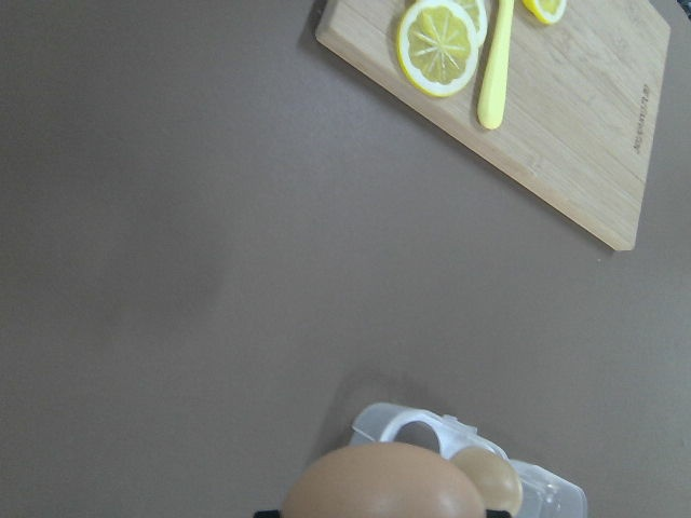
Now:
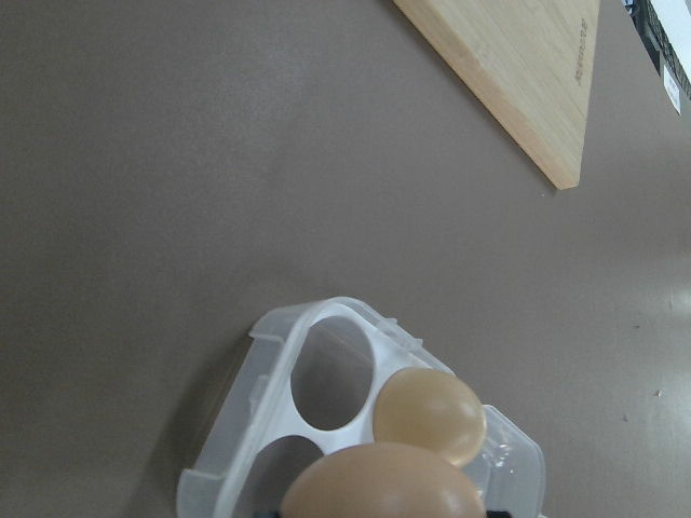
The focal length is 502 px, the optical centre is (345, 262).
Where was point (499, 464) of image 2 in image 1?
[548, 500]
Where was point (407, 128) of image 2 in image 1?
[470, 241]
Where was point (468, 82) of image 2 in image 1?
[524, 185]
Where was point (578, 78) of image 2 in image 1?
[637, 146]
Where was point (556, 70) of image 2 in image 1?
[612, 149]
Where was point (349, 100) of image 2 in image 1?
[421, 234]
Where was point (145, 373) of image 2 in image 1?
[291, 461]
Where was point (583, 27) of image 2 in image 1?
[645, 93]
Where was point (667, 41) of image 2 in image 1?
out of view
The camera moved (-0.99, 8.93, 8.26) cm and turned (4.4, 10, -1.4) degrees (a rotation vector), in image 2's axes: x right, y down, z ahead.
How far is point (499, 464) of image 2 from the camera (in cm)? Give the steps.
In image 1: (548, 500)
Lens distortion: small
Without the rotation = (548, 500) rotated by (-4.4, -10, 1.4) degrees = (452, 539)
Disparity in y = 539 - 464 = 75 px
Pixels from centre = 539 - 262 = 277 px
Depth = (focal length * move down - pixels from centre * move ahead) / disparity = (502 * 8.93 - 277 * 8.26) / 75 = (4482.86 - 2288.02) / 75 = 2194.84 / 75 = 29.3 cm
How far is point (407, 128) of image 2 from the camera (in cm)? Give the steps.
In image 1: (470, 241)
Lens distortion: small
Without the rotation = (470, 241) rotated by (-4.4, -10, 1.4) degrees = (380, 282)
Disparity in y = 282 - 128 = 154 px
Pixels from centre = 282 - 262 = 20 px
Depth = (focal length * move down - pixels from centre * move ahead) / disparity = (502 * 8.93 - 20 * 8.26) / 154 = (4482.86 - 165.2) / 154 = 4317.66 / 154 = 28.0 cm
